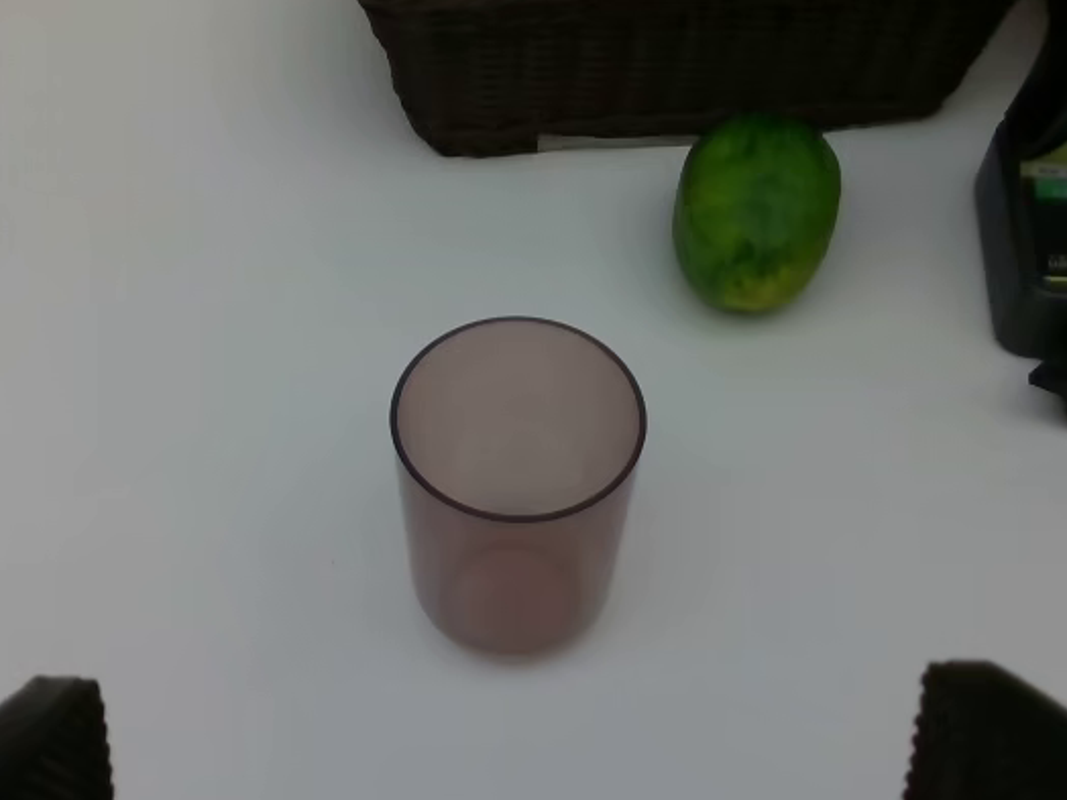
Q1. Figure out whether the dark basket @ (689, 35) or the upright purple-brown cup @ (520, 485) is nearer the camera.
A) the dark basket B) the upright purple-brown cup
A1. B)

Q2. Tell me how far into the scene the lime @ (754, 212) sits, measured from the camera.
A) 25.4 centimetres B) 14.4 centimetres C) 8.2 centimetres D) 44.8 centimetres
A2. D)

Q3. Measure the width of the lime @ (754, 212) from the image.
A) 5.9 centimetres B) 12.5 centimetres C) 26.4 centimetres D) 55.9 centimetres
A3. A)

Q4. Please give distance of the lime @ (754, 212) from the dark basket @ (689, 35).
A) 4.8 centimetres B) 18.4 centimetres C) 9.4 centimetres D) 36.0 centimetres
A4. C)

